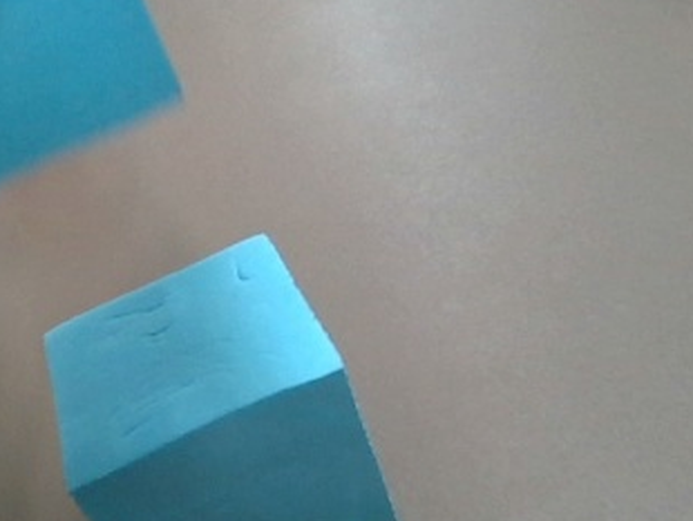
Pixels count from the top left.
The z-distance from the camera to point (316,376) is 179mm.
The camera sees point (539,443) at a depth of 228mm.
The camera's distance to point (421,27) is greater than its distance to point (526,448) by 205mm.
Along the camera's viewing axis, point (291,300) is 200mm out.
Comparing how far point (385,184) and point (25,52) are from the camera, the nearer is point (25,52).
Point (539,443) lies at a distance from point (291,300) of about 78mm.
